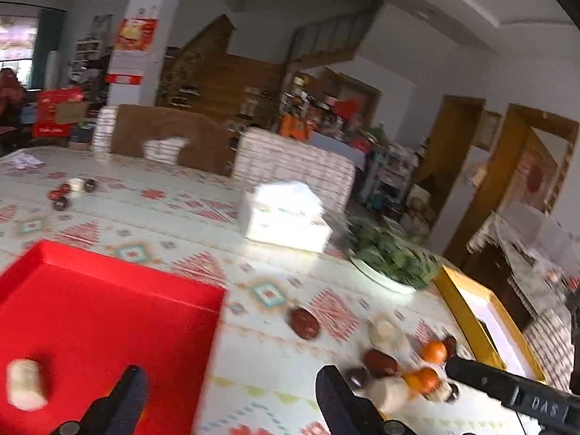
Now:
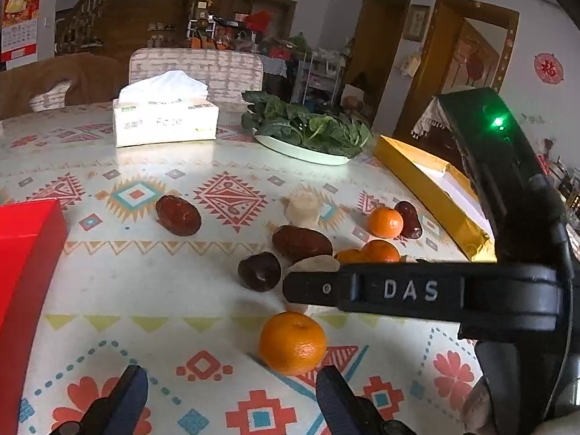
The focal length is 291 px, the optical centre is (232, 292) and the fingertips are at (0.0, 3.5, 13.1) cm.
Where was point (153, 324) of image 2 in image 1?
[288, 399]
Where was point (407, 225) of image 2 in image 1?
[447, 354]
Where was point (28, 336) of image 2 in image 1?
[201, 388]
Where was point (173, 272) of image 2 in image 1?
[301, 366]
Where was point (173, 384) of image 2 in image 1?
out of view
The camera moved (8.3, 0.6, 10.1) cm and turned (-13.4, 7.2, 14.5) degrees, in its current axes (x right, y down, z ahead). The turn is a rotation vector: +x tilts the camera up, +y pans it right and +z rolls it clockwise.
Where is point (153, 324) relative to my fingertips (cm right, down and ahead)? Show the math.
Match in image 1: (288, 399)
Lens distortion: too large to triangulate
Depth by eye ≈ 17.3 cm
Right of the camera = (x - centre x) * depth / focal length = (153 - 232) * 17.3 / 291 = -4.7 cm
Down from the camera = (y - centre y) * depth / focal length = (324 - 292) * 17.3 / 291 = 1.9 cm
Offset = (right, down, depth) - fingertips = (-4.7, 1.9, 17.3) - (0.0, 3.5, 13.1) = (-4.7, -1.6, 4.2) cm
Would the fingertips close on that exact spot? no
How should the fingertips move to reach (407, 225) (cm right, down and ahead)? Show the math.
Match in image 1: (447, 354)
Lens distortion: too large to triangulate
Depth by eye ≈ 27.5 cm
Right of the camera ≈ 19.5 cm
Down from the camera ≈ -7.5 cm
Offset = (right, down, depth) - fingertips = (19.5, -7.5, 27.5) - (0.0, 3.5, 13.1) = (19.5, -11.0, 14.4) cm
Would the fingertips close on that exact spot? no
